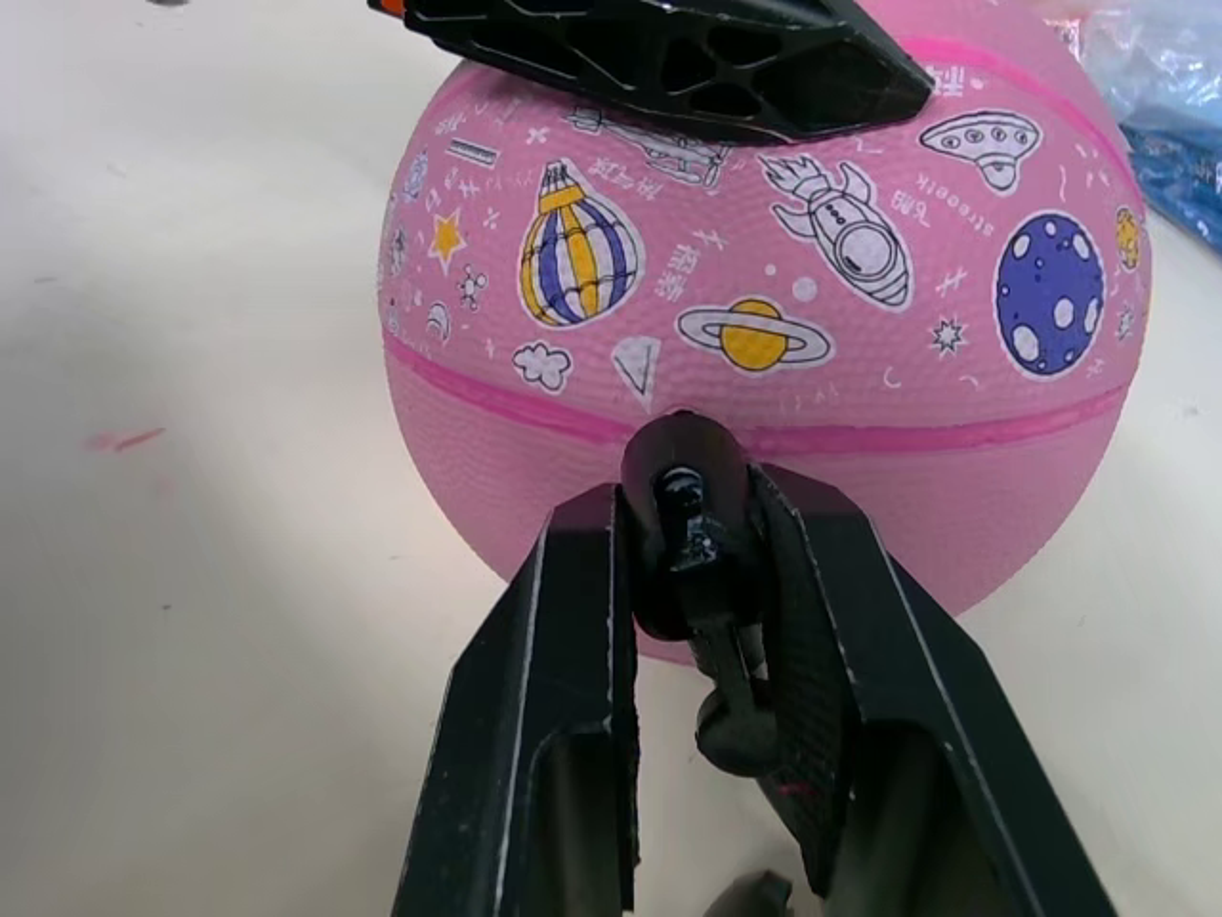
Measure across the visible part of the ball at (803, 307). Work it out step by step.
Physical size: about 14.0 cm
Edges: (379, 307), (1148, 307)
Size in pixels = 1148 - 379 = 769 px
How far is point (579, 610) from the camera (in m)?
0.071
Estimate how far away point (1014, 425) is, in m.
0.116
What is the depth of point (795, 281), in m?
0.103
